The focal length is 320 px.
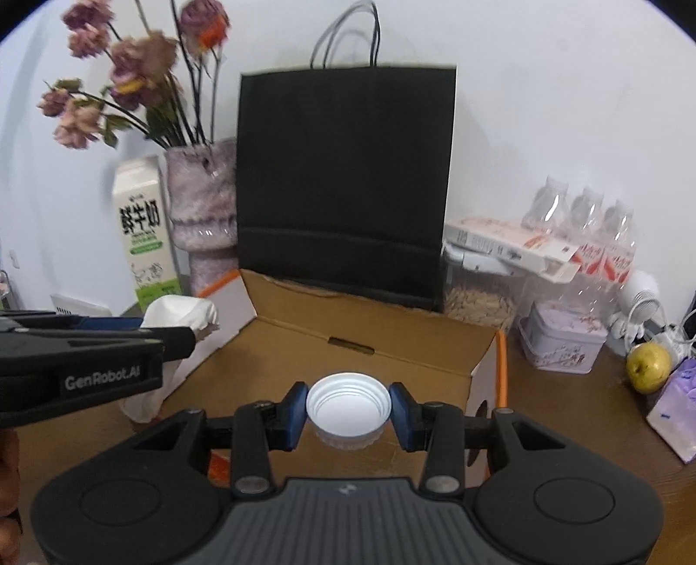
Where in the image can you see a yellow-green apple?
(648, 363)

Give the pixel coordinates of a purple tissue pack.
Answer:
(679, 409)

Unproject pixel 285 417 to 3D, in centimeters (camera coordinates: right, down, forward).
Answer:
(-2.1, 3.4, 9.9)

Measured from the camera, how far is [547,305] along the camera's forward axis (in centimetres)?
37.7

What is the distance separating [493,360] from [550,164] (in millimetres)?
299

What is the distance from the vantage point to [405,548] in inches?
1.57

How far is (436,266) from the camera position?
0.350 metres

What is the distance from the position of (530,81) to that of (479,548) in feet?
1.614

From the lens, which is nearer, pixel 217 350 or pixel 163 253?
pixel 217 350

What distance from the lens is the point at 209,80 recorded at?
15.25 inches

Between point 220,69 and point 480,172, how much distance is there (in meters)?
0.437

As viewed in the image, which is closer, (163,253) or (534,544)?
(534,544)

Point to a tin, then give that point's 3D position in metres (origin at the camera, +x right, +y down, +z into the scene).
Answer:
[561,343], at (0.262, 0.038, 0.336)

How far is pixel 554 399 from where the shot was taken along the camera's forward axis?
31.4cm

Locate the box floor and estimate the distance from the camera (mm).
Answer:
(305,343), 394 mm

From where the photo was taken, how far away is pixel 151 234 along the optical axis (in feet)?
1.264

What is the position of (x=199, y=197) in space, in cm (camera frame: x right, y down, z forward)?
(-19.3, -15.0, 36.7)

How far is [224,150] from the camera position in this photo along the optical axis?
0.348 meters

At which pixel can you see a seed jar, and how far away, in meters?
(479,300), 0.373 meters

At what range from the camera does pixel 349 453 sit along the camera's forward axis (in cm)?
26.4

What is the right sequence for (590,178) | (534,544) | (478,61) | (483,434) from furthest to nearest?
(590,178)
(478,61)
(483,434)
(534,544)

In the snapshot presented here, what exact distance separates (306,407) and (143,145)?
63.2cm

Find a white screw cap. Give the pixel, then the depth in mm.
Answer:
(347, 405), 127 mm
